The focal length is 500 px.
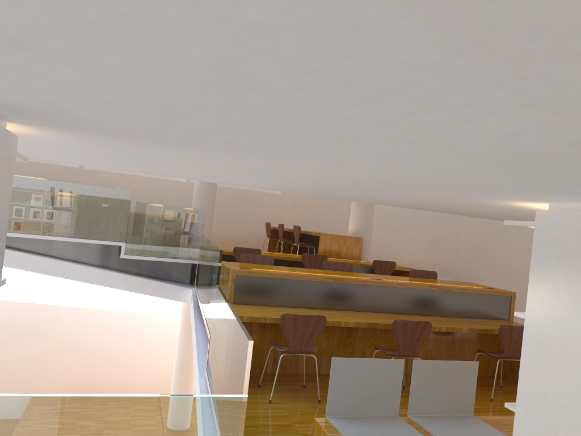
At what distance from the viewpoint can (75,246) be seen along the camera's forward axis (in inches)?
282

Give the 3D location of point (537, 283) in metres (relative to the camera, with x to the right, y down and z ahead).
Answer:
(0.85, 0.22, 1.73)

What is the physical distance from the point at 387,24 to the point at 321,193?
6.88 feet

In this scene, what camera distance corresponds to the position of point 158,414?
2.41 meters

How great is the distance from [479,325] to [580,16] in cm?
502

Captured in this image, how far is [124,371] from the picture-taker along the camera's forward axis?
35.5 feet

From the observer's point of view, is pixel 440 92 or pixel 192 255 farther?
pixel 192 255

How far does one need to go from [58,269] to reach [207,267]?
8.32 ft

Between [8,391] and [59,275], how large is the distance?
497 centimetres

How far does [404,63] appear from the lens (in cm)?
51

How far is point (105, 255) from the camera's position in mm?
7323

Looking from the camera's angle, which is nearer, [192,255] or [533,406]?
[533,406]

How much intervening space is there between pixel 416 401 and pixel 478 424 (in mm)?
375

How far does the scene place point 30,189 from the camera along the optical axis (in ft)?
22.0

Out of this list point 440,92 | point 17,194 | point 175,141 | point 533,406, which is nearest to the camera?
point 440,92

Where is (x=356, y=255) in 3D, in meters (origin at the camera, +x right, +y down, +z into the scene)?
(1.10, 0.62, 8.40)

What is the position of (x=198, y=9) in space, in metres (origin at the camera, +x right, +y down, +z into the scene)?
(-0.08, -0.18, 0.43)

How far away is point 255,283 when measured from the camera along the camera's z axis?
4.64 m

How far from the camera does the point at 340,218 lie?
12.3 metres

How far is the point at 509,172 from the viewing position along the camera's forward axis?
1.15m

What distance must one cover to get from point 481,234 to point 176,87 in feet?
27.2

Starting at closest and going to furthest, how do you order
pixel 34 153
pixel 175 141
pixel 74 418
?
pixel 175 141, pixel 34 153, pixel 74 418

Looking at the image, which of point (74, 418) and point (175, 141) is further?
point (74, 418)
